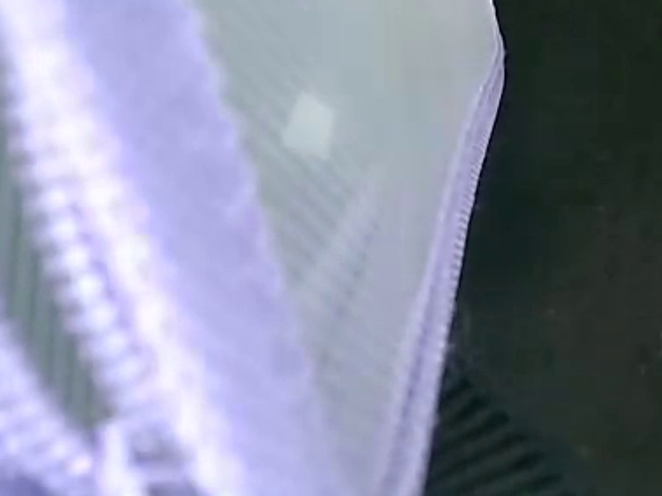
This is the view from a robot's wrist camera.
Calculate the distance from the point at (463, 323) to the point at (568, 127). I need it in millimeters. Approximately 73 mm
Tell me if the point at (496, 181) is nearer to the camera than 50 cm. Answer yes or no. Yes
